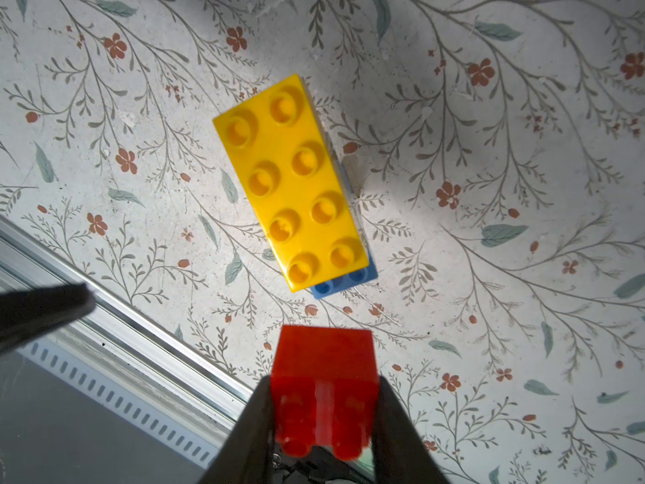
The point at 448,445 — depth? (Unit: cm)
27.6 cm
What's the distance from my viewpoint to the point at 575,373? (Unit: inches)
9.3 in
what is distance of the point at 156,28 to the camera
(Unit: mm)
185 mm
